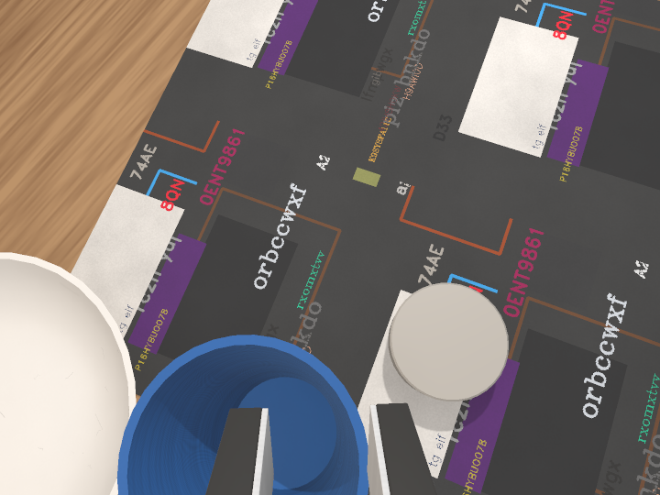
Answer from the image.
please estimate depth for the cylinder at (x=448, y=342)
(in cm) 19.6 cm
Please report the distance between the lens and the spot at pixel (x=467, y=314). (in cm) 19.8 cm
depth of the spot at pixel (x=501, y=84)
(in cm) 24.5 cm
